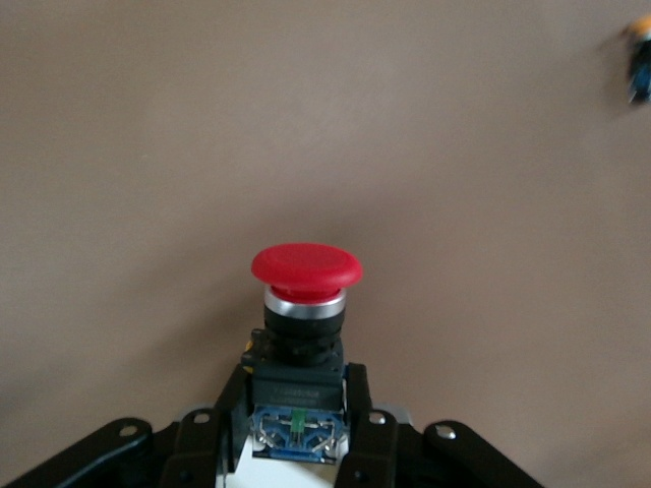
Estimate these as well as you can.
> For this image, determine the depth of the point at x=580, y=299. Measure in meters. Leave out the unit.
0.465
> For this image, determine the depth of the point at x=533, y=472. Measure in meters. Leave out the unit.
0.508
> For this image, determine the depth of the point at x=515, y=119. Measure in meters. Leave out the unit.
0.419
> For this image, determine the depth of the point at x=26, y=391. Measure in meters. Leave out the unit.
0.447
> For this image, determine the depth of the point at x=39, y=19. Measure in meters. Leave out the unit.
0.376
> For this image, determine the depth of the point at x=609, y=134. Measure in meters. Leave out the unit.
0.428
